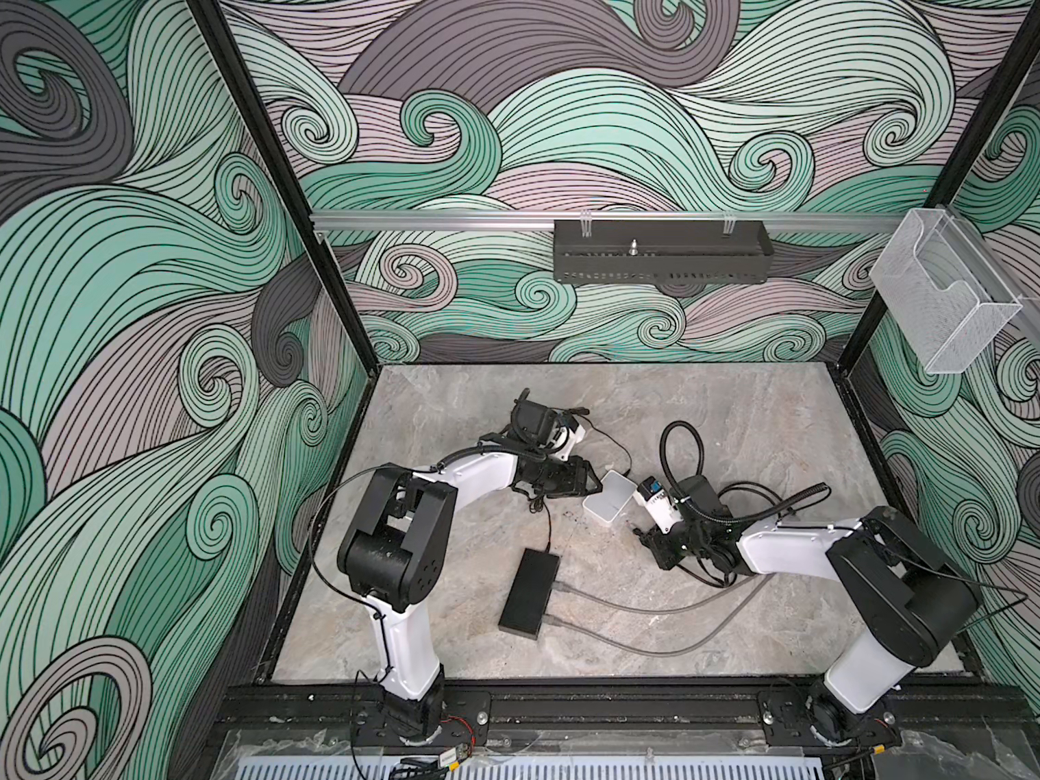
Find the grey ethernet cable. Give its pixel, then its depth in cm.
(562, 587), 87.3 cm
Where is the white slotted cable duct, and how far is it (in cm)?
(249, 772), 70.4 cm
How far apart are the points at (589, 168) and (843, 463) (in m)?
0.799
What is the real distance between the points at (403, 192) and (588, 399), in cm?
57.3
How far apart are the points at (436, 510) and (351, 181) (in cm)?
74.0
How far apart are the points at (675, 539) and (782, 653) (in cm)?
25.6
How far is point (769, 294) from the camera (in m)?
1.144
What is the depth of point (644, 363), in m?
1.272
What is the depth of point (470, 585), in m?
0.888
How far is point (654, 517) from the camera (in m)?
0.855
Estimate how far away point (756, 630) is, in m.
0.841
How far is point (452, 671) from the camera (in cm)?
79.6
